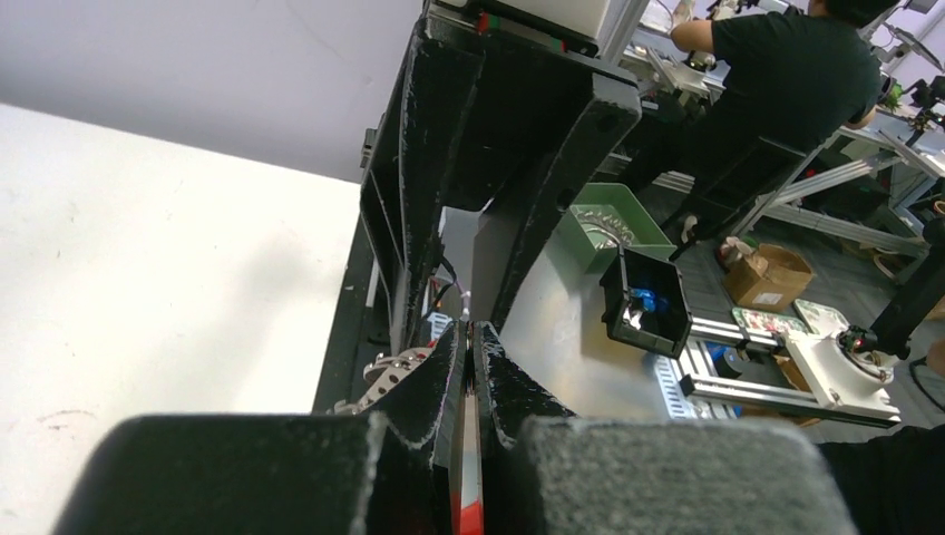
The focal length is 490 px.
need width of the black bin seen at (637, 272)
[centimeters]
14.4 centimeters

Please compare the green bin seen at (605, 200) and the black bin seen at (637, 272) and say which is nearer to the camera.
the black bin

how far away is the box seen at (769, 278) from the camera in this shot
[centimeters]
238.7 centimeters

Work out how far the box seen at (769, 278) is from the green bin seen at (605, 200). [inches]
70.2 inches

